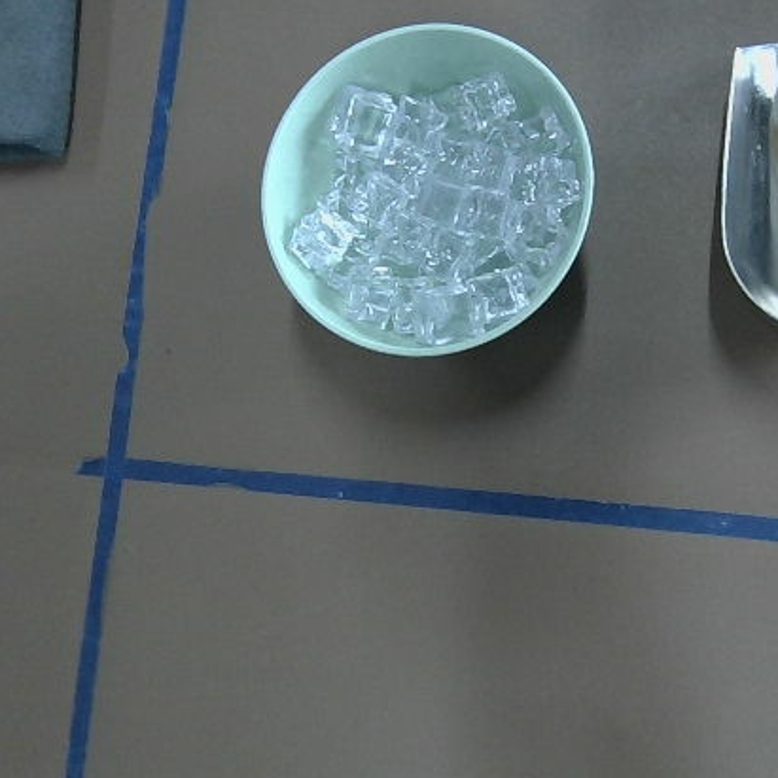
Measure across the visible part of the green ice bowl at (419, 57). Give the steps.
Physical size ≈ 13.4 cm
Edges: (262, 189), (591, 189)
Size in the image = 591 - 262 = 329 px
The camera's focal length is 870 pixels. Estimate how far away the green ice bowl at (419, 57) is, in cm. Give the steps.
Depth = focal length · physical size / size in the image = 870 · 13.4 / 329 = 35.4 cm
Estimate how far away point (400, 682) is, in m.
0.38
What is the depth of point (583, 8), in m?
0.40
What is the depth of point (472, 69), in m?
0.37
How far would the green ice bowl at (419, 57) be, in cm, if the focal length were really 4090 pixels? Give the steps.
Depth = focal length · physical size / size in the image = 4090 · 13.4 / 329 = 166.6 cm
